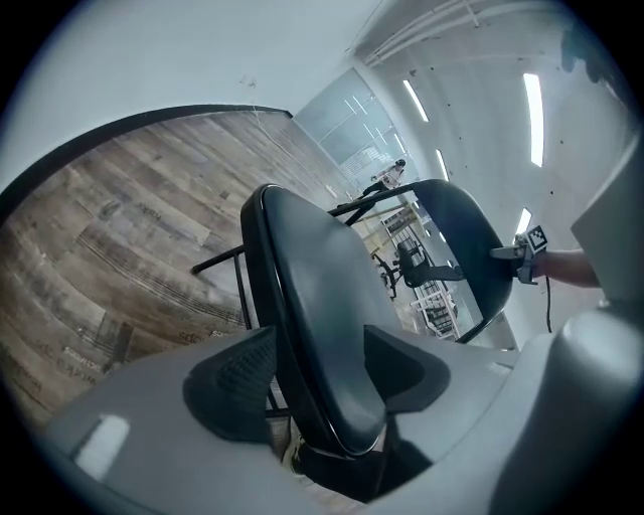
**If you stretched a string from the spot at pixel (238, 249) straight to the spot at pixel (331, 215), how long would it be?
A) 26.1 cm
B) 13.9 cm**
A

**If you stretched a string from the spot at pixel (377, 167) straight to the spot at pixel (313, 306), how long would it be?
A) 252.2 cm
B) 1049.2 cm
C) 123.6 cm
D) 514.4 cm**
D

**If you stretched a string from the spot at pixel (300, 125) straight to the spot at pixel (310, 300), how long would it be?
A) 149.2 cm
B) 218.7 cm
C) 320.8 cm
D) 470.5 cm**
D

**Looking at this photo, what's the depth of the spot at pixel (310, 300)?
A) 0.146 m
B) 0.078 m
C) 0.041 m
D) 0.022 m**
A

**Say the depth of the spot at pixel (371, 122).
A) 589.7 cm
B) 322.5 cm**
B

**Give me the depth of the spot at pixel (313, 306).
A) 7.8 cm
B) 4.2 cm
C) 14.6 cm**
C

